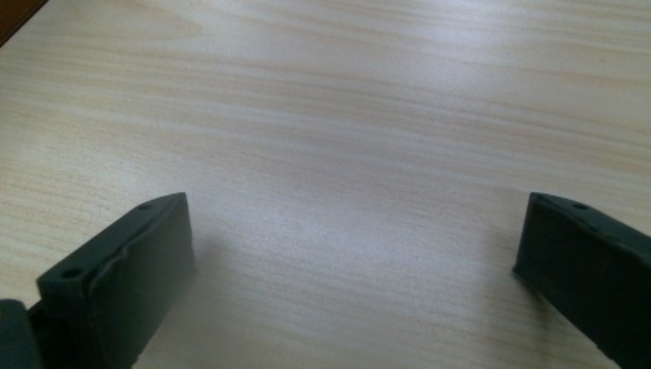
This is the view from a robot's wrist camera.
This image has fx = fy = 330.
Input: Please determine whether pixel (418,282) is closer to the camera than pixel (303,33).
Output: yes
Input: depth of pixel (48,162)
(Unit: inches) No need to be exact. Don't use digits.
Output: four inches
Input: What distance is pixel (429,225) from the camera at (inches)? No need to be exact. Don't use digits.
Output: four inches
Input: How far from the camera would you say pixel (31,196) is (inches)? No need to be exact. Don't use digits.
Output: four inches
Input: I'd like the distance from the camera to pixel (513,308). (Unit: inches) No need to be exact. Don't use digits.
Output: four inches
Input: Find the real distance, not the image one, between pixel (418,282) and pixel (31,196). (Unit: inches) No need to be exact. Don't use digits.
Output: five inches
